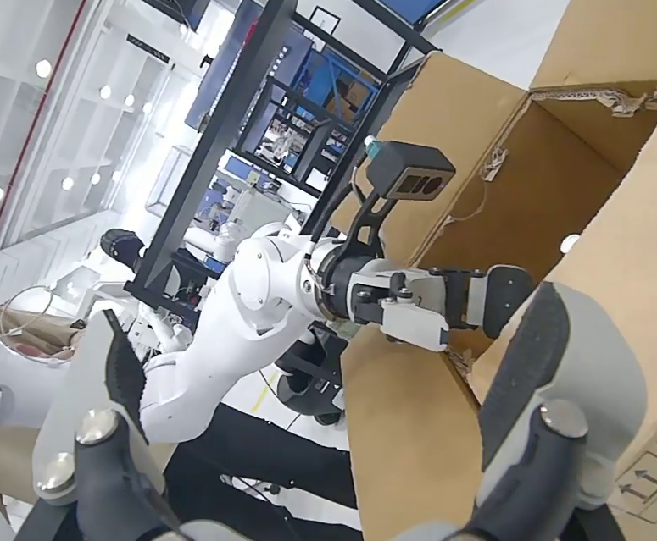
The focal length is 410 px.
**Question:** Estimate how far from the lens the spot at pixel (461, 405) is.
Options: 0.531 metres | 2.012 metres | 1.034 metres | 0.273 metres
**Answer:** 0.273 metres

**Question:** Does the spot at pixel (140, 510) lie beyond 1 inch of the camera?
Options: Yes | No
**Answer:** Yes

